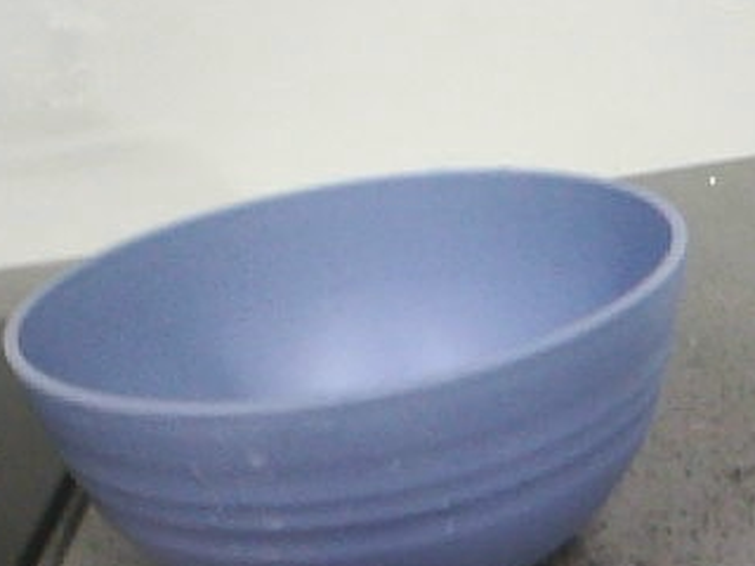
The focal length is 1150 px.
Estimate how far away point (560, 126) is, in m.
0.578
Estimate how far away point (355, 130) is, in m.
0.564
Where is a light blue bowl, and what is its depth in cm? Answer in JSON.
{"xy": [352, 399], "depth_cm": 20.0}
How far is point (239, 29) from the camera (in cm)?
53.8
